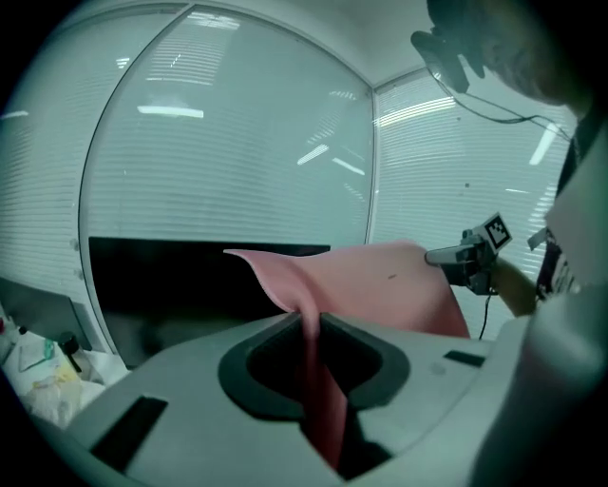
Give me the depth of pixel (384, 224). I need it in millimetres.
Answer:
about 723 mm
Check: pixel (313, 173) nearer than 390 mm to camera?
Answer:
no
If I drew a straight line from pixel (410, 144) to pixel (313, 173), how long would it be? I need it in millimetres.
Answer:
about 574 mm
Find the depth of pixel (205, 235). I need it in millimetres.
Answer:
about 383 mm
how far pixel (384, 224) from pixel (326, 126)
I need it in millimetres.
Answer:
about 566 mm
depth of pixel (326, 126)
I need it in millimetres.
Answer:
about 538 mm
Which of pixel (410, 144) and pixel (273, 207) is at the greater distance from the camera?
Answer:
pixel (410, 144)
